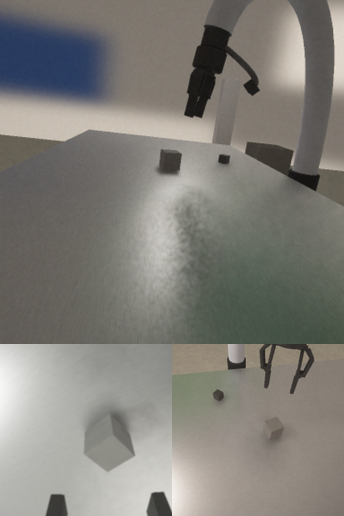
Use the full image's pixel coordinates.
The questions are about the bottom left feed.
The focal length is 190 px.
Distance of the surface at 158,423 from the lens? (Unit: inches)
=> 10.6
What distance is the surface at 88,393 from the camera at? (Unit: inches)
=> 9.7
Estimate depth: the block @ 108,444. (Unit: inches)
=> 9.2
